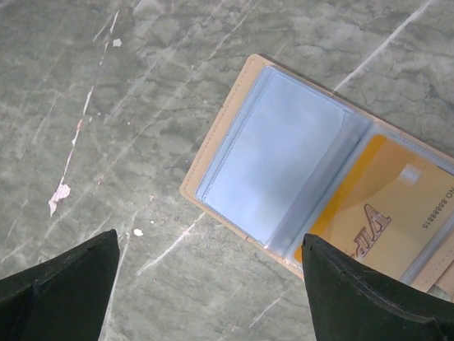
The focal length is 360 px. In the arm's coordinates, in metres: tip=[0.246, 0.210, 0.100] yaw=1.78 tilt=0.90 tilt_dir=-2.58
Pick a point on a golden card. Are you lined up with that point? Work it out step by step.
Golden card: at (398, 197)
Spot straight below the gripper: (265, 220)
Error right in the picture ~ 0.075 m
Error up in the picture ~ 0.015 m
Picture right, in the arm's axes = (cos(yaw), sin(yaw)) = (cos(1.78), sin(1.78)) = (-0.208, 0.978)
Picture up, in the arm's axes = (-sin(yaw), cos(yaw)) = (-0.978, -0.208)
Move = error right * picture right + error up * picture up = 0.075 * (-0.208, 0.978) + 0.015 * (-0.978, -0.208) = (-0.030, 0.070) m
Target = tip + move = (0.246, 0.210) + (-0.030, 0.070) = (0.216, 0.280) m
Distance to move = sqrt((-0.030)**2 + 0.070**2) = 0.076 m
Lined up (within 0.02 m)? 0.076 >= 0.02, so no
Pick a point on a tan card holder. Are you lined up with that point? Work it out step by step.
Tan card holder: at (449, 271)
Spot straight below the gripper: (265, 220)
Error right in the picture ~ 0.102 m
Error up in the picture ~ -0.026 m
Picture right, in the arm's axes = (cos(yaw), sin(yaw)) = (cos(1.78), sin(1.78)) = (-0.208, 0.978)
Picture up, in the arm's axes = (-sin(yaw), cos(yaw)) = (-0.978, -0.208)
Move = error right * picture right + error up * picture up = 0.102 * (-0.208, 0.978) + (-0.026) * (-0.978, -0.208) = (0.004, 0.105) m
Target = tip + move = (0.246, 0.210) + (0.004, 0.105) = (0.250, 0.315) m
Distance to move = sqrt(0.004**2 + 0.105**2) = 0.105 m
Lined up (within 0.02 m)? 0.105 >= 0.02, so no
